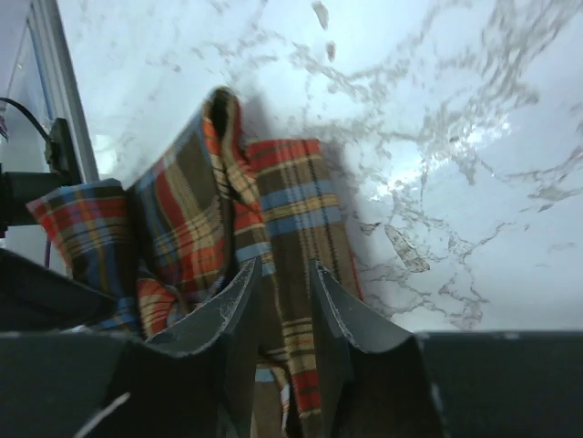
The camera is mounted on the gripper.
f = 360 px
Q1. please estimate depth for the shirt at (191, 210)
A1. About 24.3 centimeters.

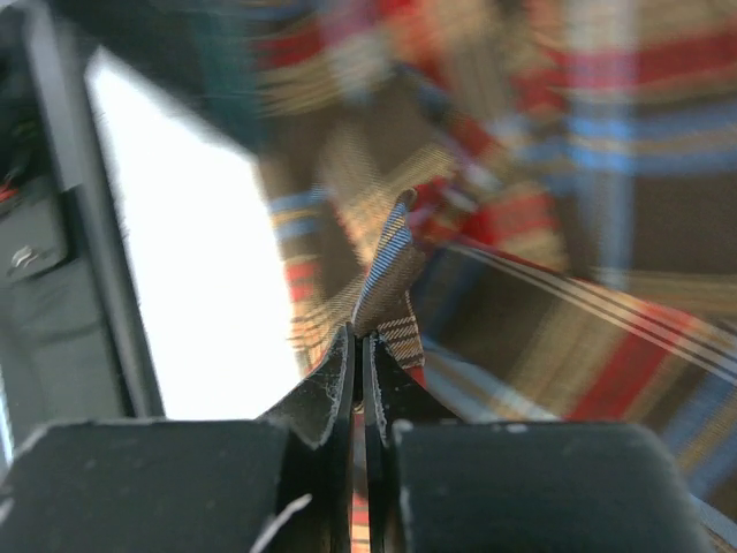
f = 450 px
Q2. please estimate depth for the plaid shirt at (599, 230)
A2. About 18.4 centimeters.

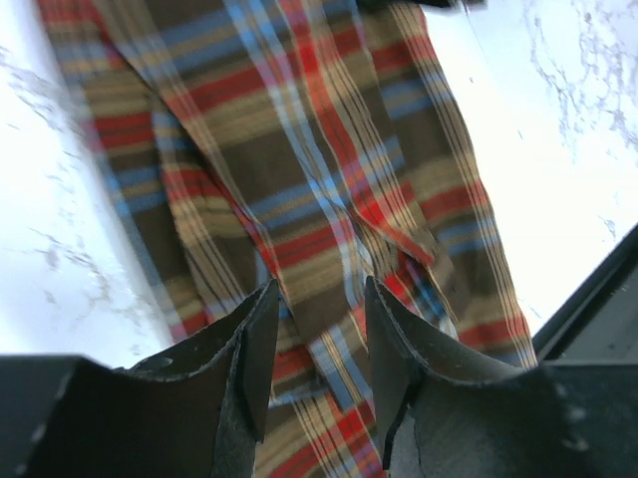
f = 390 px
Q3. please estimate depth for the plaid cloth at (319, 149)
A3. About 26.2 centimeters.

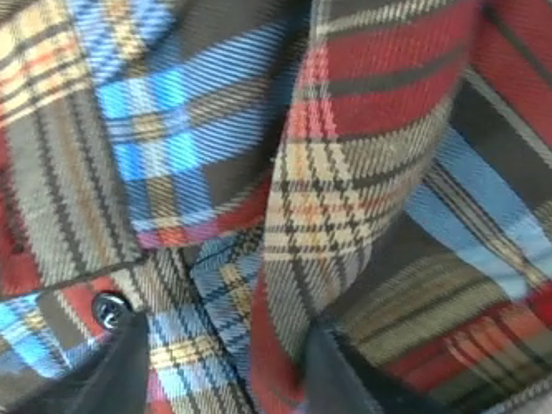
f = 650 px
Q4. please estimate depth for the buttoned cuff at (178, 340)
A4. About 15.6 centimeters.

